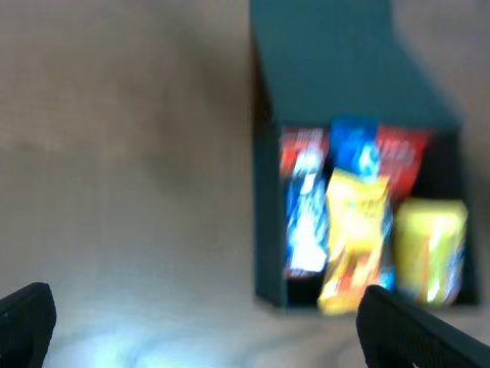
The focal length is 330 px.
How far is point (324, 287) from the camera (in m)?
0.289
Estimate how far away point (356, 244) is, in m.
0.295
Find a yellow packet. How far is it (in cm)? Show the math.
Position in the image: (356, 198)
Endpoints: (347, 311), (358, 180)
Size in the image = sqrt((358 - 347)^2 + (311 - 180)^2) = 131 px
Real size: about 11.8 cm
Distance from the camera = focal length * real size / size in the image = 330 * 11.8 / 131 = 29.7 cm
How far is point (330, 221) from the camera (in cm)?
30.1
